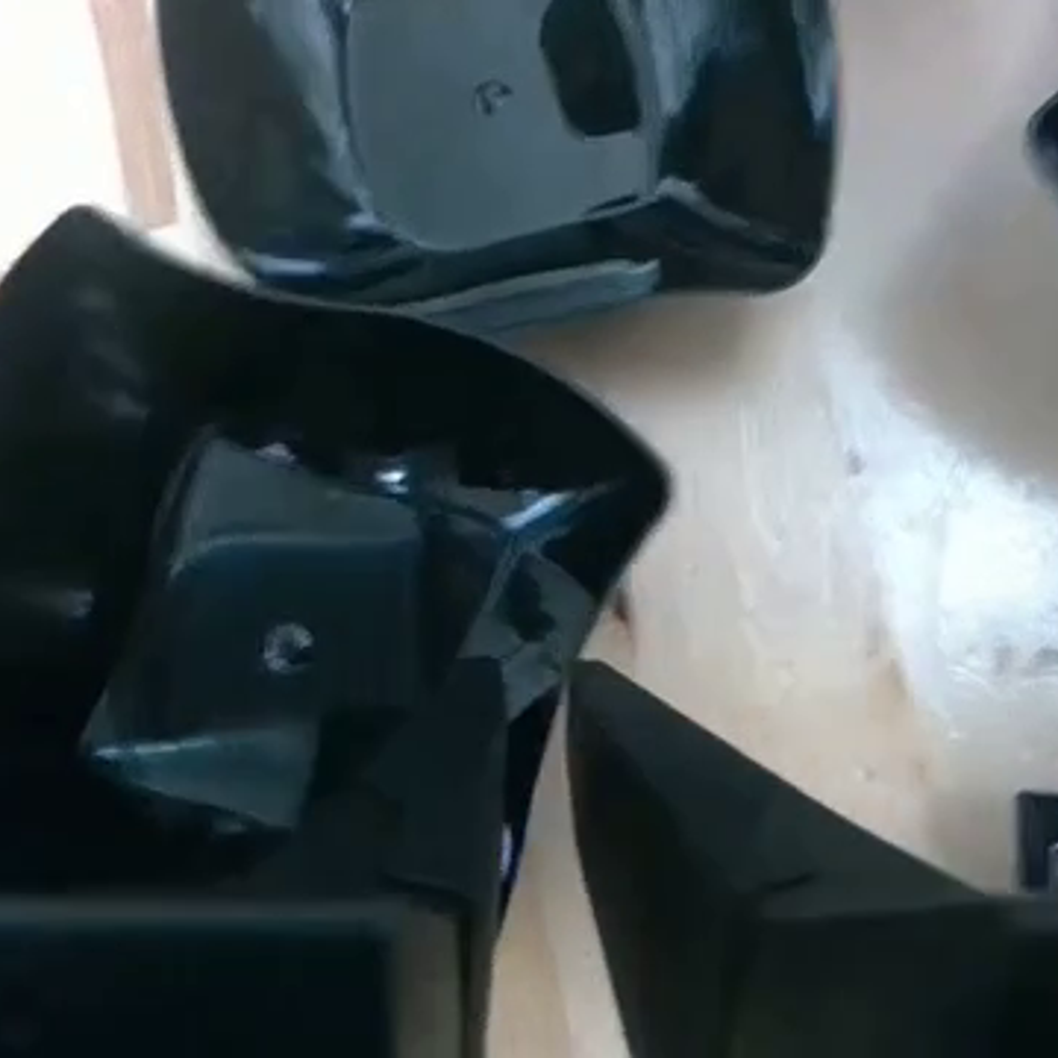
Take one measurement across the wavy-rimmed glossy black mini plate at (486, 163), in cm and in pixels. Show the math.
Actual span ~ 9.9 cm
Edge pixels: (189, 166), (833, 166)
Span in pixels = 833 - 189 = 644 px
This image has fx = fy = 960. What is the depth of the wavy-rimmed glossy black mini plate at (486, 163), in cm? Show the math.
Depth = focal length * actual span / span in pixels = 960 * 9.9 / 644 = 14.8 cm
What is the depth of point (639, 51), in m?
0.14
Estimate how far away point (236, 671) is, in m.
0.14
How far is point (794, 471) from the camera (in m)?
0.14
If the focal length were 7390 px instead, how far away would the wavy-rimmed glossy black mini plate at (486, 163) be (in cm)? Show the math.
Depth = focal length * actual span / span in pixels = 7390 * 9.9 / 644 = 113.6 cm
